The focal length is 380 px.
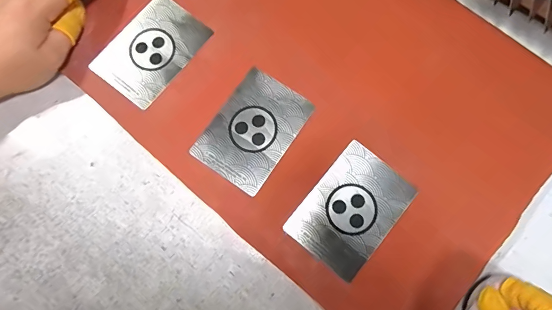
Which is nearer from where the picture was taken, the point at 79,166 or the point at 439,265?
the point at 439,265

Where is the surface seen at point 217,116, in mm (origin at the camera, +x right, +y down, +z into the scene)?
(-47, -30, 303)

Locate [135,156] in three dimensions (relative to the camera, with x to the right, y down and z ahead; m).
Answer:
(-0.112, 0.001, 0.307)

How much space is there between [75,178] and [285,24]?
21.1 cm

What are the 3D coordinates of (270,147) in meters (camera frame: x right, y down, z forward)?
(-0.004, -0.006, 0.296)

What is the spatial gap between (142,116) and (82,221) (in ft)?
0.307

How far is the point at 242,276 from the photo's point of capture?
286 mm

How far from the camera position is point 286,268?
279 mm

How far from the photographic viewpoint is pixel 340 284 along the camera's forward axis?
0.274m

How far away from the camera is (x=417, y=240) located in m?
0.275

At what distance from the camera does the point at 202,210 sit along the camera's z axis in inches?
11.71

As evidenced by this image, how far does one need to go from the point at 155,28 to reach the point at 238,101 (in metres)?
0.097

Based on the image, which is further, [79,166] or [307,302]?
[79,166]

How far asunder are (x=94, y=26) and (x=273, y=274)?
0.842 feet

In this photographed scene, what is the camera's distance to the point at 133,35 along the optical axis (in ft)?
1.055

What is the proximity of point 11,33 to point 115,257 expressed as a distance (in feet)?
0.592

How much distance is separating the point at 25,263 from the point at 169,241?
0.365ft

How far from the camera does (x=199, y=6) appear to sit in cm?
32.4

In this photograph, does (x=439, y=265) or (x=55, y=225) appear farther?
(x=55, y=225)

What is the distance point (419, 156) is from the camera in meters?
0.284

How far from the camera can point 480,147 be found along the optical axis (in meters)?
0.276
